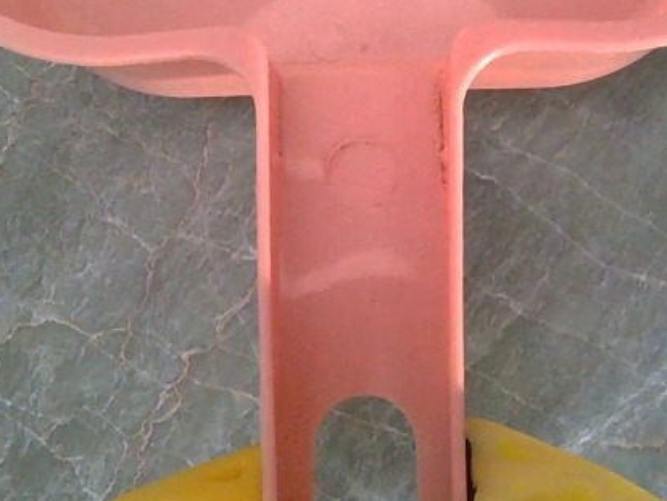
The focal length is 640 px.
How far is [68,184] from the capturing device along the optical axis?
0.434ft

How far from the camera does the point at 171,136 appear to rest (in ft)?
0.420

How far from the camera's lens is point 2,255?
13.6 cm

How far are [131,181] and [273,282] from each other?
6.3cm

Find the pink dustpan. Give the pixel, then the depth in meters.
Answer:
(363,260), 0.083 meters

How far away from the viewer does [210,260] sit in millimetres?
130

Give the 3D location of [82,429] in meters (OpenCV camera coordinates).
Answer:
(-0.053, 0.038, 0.138)

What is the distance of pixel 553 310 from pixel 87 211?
3.77 inches

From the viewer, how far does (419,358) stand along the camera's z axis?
0.082 m

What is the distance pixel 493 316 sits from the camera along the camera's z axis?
12.3 centimetres

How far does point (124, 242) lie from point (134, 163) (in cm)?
1.6

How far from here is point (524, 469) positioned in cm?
7.6

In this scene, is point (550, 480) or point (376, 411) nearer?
point (550, 480)

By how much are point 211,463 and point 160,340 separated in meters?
0.054

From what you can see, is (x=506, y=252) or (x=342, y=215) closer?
(x=342, y=215)

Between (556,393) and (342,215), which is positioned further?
(556,393)

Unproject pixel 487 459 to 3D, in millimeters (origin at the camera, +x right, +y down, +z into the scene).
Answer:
(19, 26, 79)

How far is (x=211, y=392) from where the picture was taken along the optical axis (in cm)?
13.3
